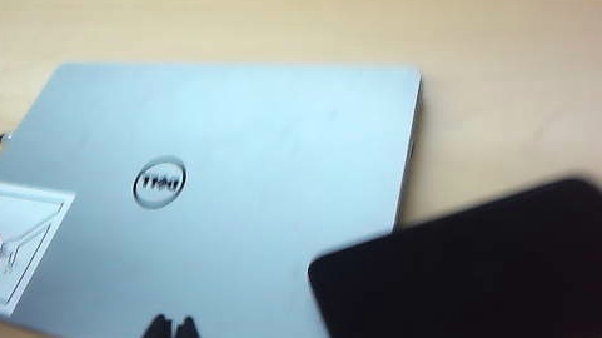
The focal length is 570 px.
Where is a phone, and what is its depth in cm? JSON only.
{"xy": [491, 287], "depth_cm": 29.1}
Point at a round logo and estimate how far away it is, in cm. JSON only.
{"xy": [160, 183], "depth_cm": 39.5}
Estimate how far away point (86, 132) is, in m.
0.454
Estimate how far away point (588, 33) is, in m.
0.389
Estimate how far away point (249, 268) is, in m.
0.333
